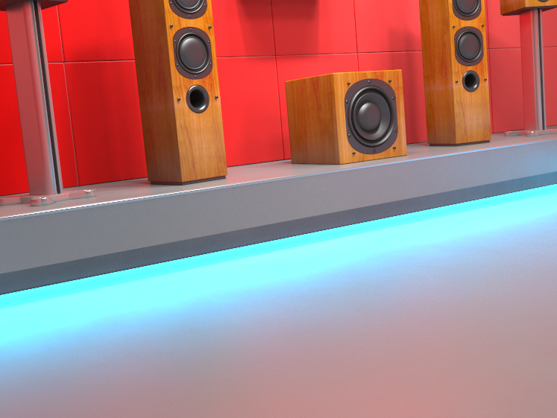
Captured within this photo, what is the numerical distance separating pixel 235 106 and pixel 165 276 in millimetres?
1219

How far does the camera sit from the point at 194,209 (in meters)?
2.09

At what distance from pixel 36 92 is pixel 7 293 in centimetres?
63

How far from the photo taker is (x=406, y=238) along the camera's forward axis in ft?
7.62

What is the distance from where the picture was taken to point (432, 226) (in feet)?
8.22

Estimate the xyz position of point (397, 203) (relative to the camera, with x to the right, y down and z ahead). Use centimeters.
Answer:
(51, -3, 282)

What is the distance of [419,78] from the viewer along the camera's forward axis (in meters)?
3.63

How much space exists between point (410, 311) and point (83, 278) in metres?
1.11

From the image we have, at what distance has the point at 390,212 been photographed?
2803mm

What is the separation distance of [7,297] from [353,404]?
1282mm

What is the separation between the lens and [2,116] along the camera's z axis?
8.21 ft

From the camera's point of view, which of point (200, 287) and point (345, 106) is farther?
point (345, 106)

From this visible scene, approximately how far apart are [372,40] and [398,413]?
8.96ft

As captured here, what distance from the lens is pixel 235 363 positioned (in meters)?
1.26

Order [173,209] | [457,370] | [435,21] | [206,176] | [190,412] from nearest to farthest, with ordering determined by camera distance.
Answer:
[190,412]
[457,370]
[173,209]
[206,176]
[435,21]

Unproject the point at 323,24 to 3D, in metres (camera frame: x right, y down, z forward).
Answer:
(0.23, -0.92, 3.27)

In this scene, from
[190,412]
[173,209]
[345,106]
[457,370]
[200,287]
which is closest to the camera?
[190,412]

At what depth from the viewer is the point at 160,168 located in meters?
2.40

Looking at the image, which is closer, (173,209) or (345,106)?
(173,209)

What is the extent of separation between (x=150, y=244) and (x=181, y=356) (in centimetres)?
75

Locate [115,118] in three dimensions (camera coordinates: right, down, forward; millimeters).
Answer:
(-679, -380, 2740)

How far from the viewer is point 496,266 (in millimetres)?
1827
